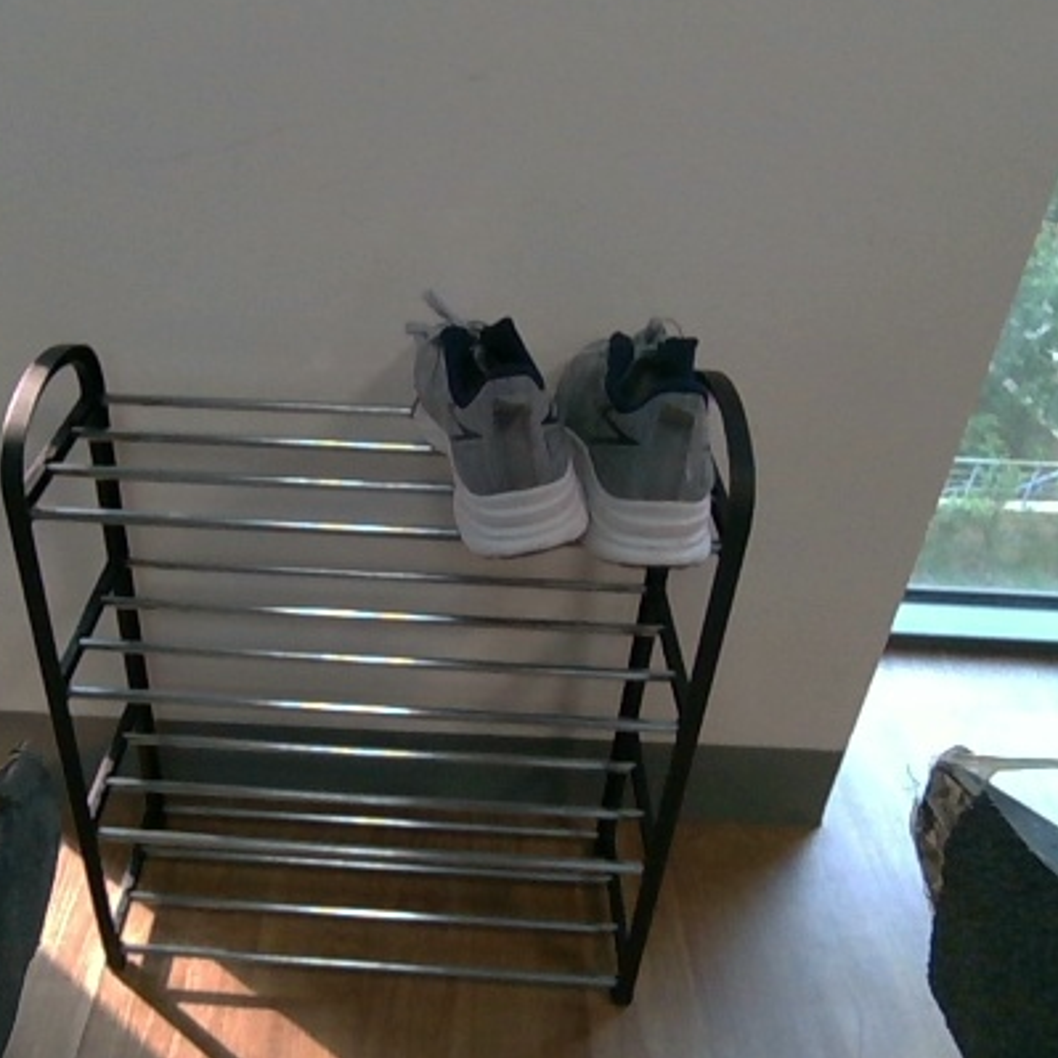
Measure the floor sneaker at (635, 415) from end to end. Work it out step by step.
Physical size ≈ 14.6 cm
Opposite edges: (621, 336), (663, 563)
Size in pixels = √((663 − 621)² + (563 − 336)²) = 231 px
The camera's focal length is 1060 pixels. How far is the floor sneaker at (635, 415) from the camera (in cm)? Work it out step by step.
Distance from the camera = focal length × physical size ÷ size in pixels = 1060 × 14.6 ÷ 231 = 67.0 cm
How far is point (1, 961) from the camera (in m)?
0.088
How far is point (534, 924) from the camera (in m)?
0.936
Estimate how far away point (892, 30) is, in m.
0.655
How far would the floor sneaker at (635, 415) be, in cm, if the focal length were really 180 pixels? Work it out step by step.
Distance from the camera = focal length × physical size ÷ size in pixels = 180 × 14.6 ÷ 231 = 11.4 cm
